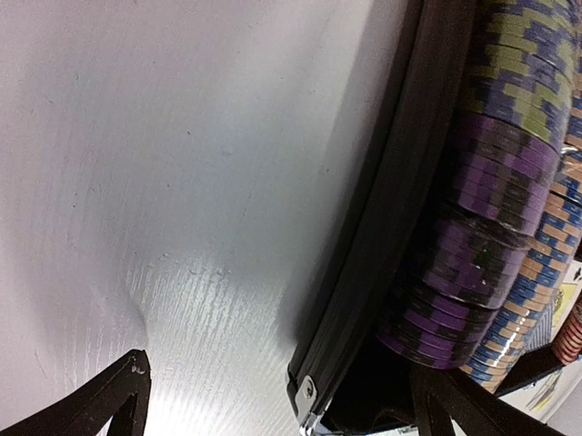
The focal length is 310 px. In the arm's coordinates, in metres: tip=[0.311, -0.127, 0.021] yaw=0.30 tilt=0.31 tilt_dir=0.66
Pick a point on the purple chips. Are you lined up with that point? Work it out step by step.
Purple chips: pixel (486, 191)
Where the gripper would land: (266, 334)
Error right in the picture ≈ 0.046 m
Error up in the picture ≈ 0.063 m
Picture right, in the arm's axes = (cos(yaw), sin(yaw)) = (cos(0.30), sin(0.30)) = (0.955, 0.296)
Picture up, in the arm's axes = (-sin(yaw), cos(yaw)) = (-0.296, 0.955)
Move = error right * picture right + error up * picture up = 0.046 * (0.955, 0.296) + 0.063 * (-0.296, 0.955) = (0.025, 0.074) m
Target = tip + move = (0.311, -0.127) + (0.025, 0.074) = (0.336, -0.053) m
Distance to move = sqrt(0.025^2 + 0.074^2) = 0.078 m
Lined up (within 0.02 m)? 0.078 >= 0.02, so no
